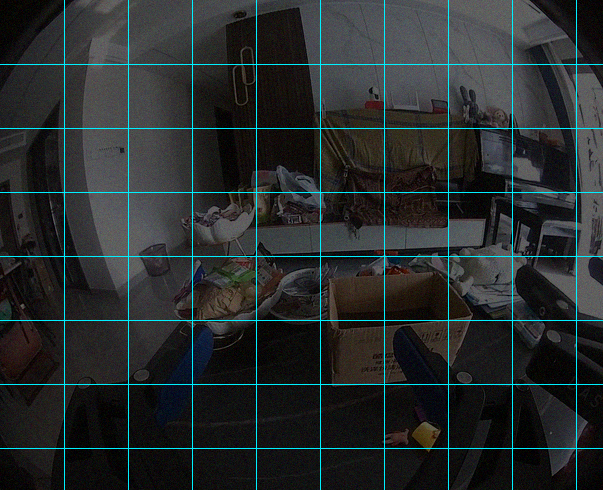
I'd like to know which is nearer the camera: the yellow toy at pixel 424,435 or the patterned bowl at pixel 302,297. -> the yellow toy
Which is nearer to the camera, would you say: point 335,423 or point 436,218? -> point 335,423
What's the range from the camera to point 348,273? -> 153.1 centimeters
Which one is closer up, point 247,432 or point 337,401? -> point 247,432
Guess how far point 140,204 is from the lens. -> 197.1 centimeters
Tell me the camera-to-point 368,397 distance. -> 35.7 centimeters
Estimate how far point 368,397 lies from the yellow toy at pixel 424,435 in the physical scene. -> 13.4 centimeters
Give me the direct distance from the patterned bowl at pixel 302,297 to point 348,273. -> 101.5 centimeters
